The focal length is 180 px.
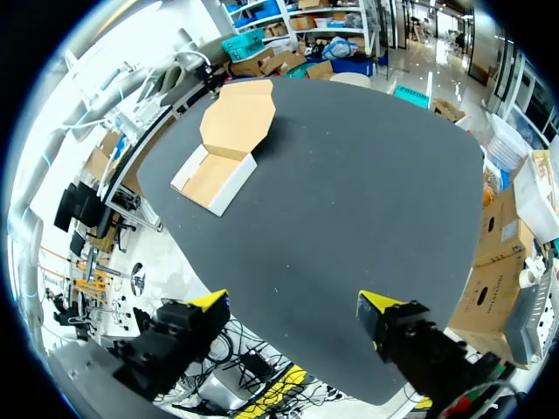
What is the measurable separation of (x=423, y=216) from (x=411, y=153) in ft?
0.487

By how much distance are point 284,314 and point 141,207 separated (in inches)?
87.09

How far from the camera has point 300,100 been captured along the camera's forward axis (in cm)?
46.6

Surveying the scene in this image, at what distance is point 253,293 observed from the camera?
11.35 inches

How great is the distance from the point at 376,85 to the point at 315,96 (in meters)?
1.970

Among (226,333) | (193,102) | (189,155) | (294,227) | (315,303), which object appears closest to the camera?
(315,303)

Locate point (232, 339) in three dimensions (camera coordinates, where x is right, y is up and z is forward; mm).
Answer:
(-336, -665, 861)

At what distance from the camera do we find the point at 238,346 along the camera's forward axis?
835mm

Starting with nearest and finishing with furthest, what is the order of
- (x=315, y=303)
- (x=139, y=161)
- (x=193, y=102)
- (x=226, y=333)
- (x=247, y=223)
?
(x=315, y=303) < (x=247, y=223) < (x=226, y=333) < (x=139, y=161) < (x=193, y=102)

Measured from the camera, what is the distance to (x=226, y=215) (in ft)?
1.190

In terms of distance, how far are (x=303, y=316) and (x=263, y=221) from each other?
181mm

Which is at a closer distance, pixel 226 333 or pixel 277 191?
pixel 277 191

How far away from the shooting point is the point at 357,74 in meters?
1.045

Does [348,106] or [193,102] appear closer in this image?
[348,106]

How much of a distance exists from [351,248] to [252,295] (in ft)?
0.590

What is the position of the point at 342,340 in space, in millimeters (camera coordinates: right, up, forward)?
(77, -176, 226)

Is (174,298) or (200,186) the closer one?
(200,186)

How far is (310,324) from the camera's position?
24.8cm

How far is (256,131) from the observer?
0.343m

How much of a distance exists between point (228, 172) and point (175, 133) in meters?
0.513

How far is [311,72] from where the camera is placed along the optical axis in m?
1.419

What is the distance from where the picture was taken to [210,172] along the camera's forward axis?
1.416ft

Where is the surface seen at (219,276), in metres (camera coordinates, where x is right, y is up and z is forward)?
(-0.134, -0.100, 0.316)
